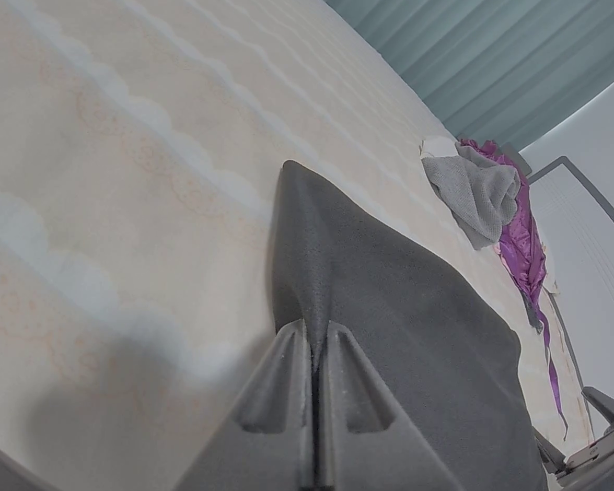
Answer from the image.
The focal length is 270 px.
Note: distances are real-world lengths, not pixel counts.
From the spot at (508, 107) to the spot at (177, 162) it is 184.2cm.
A straight line from the spot at (168, 364) to the spot at (535, 125) would be 202.0cm long.
From the spot at (227, 323) to the spot at (358, 174) it is 16.9cm.
In this image, the depth of the spot at (168, 364) is roughly 7.9cm.
In camera coordinates, the spot at (358, 174) has a depth of 22.3cm.
The spot at (508, 107) sits 123.0cm from the camera.
